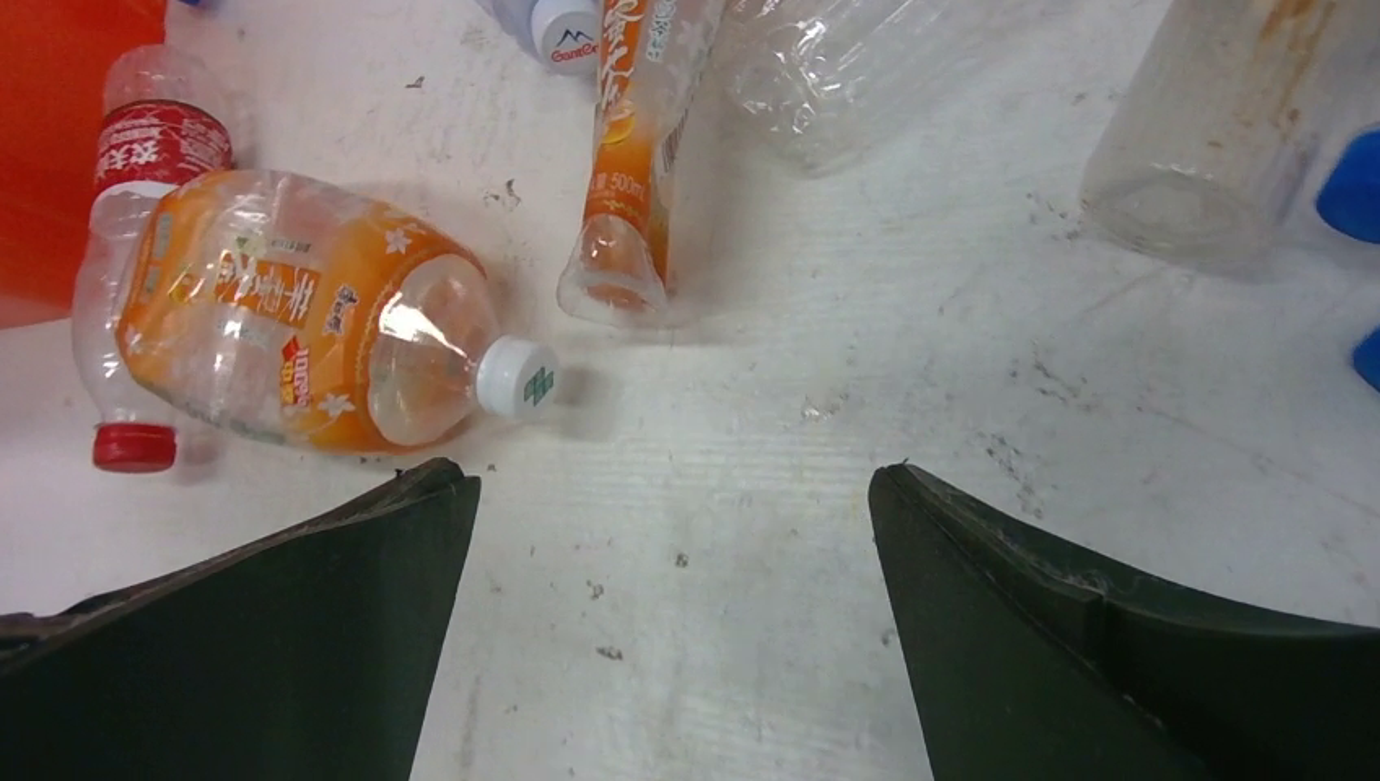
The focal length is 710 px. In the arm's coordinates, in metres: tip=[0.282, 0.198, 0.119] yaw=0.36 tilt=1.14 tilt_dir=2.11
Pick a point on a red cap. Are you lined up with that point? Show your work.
Red cap: pixel (135, 446)
Where the gripper would land if lowered vertically: (791, 510)
Error right in the picture: about -0.300 m
Error up in the picture: about 0.032 m
Picture right, in the arm's axes = (cos(yaw), sin(yaw)) = (cos(0.36), sin(0.36)) = (0.936, 0.352)
Picture up, in the arm's axes = (-sin(yaw), cos(yaw)) = (-0.352, 0.936)
Move = error right * picture right + error up * picture up = -0.300 * (0.936, 0.352) + 0.032 * (-0.352, 0.936) = (-0.292, -0.076) m
Target = tip + move = (0.282, 0.198) + (-0.292, -0.076) = (-0.010, 0.122) m
Distance to move = sqrt((-0.292)^2 + (-0.076)^2) = 0.302 m
Lined up (within 0.02 m)? 0.302 >= 0.02, so no
